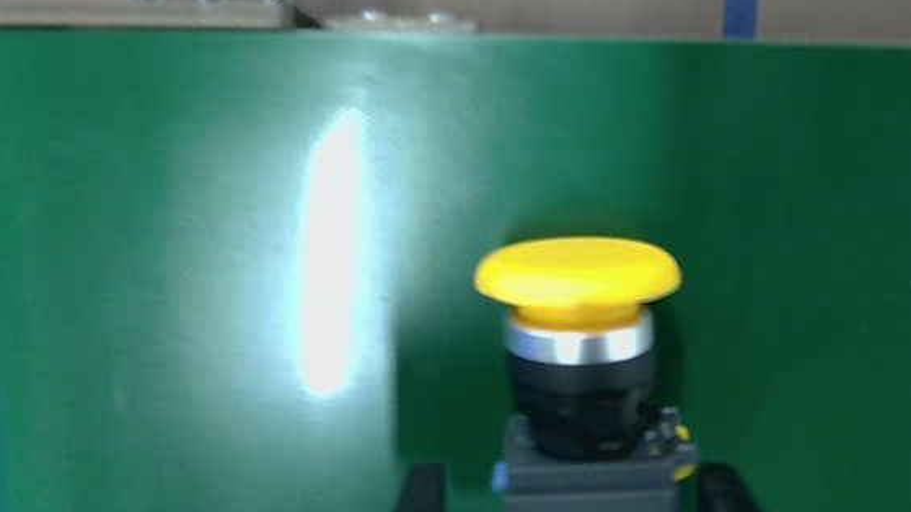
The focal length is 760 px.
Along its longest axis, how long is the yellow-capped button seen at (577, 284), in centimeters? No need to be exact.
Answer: 4 cm.
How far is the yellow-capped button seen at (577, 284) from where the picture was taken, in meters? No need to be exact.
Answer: 0.15 m.
